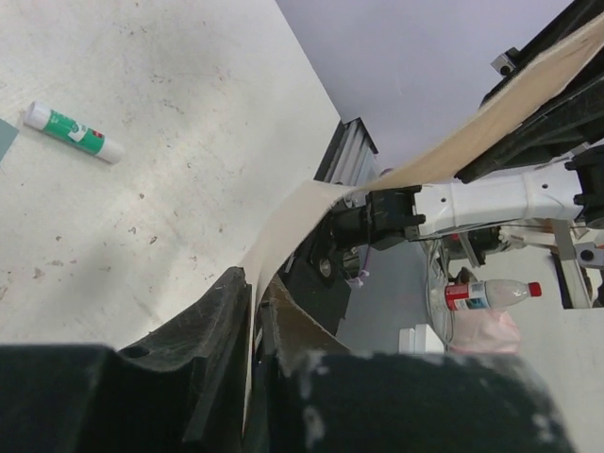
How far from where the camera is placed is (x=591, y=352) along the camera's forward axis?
7.372 feet

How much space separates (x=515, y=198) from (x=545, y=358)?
2168 millimetres

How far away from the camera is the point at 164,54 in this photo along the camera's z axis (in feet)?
1.494

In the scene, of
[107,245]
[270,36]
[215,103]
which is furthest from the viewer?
[270,36]

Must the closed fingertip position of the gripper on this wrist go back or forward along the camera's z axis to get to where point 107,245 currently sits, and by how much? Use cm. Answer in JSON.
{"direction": "forward", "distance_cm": 20.0}

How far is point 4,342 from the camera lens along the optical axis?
0.877ft

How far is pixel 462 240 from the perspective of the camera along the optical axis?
5.093ft

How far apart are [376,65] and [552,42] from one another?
57.8cm

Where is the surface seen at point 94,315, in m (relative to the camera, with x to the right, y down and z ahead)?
(-0.173, 0.075, 0.326)

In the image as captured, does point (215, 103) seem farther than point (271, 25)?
No

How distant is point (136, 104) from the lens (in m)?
0.406

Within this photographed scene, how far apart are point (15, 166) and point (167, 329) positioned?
0.293 metres

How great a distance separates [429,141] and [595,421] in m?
1.974

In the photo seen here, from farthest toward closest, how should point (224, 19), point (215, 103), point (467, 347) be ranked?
point (467, 347), point (224, 19), point (215, 103)

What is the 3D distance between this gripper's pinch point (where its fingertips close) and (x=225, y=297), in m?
0.040

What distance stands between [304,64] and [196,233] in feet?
1.431

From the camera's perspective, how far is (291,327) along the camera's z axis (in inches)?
3.56

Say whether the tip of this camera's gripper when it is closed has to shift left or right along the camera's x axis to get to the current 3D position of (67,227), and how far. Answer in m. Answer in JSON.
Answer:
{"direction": "left", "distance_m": 0.176}

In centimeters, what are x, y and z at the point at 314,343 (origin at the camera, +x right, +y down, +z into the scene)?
(0.2, 2.3, 8.1)

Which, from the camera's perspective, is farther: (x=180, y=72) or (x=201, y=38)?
(x=201, y=38)

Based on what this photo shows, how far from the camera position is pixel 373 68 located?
787 millimetres

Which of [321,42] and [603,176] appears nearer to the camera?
[603,176]

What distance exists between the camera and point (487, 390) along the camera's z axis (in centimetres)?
3.3

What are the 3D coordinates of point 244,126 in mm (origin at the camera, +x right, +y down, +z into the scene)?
(-78, -135, 551)

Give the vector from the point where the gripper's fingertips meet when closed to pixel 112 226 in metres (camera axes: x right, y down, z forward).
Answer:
(-0.154, -0.019, 0.208)

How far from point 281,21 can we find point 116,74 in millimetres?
397

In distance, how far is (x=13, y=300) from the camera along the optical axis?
278mm
